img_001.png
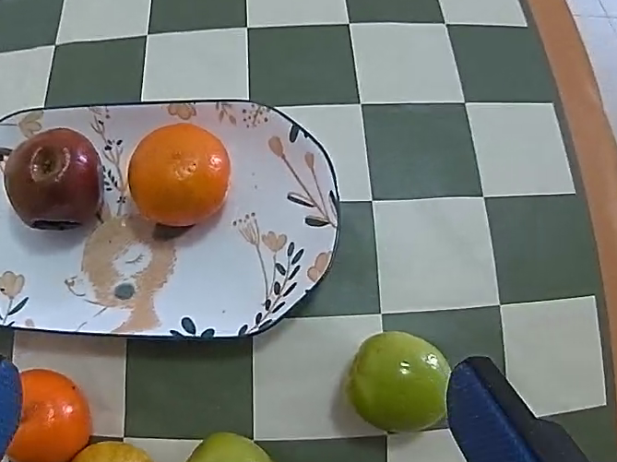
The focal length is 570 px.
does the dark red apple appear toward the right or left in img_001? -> left
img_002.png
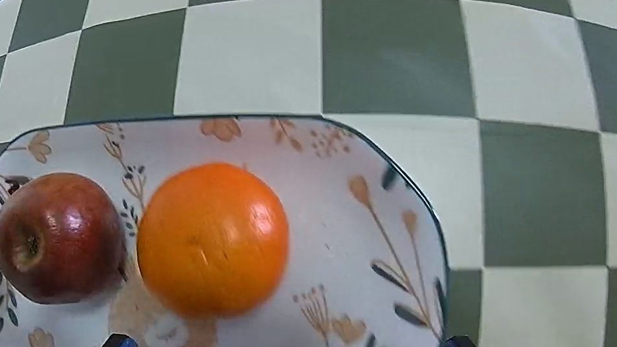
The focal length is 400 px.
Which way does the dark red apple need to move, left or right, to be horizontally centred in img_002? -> right
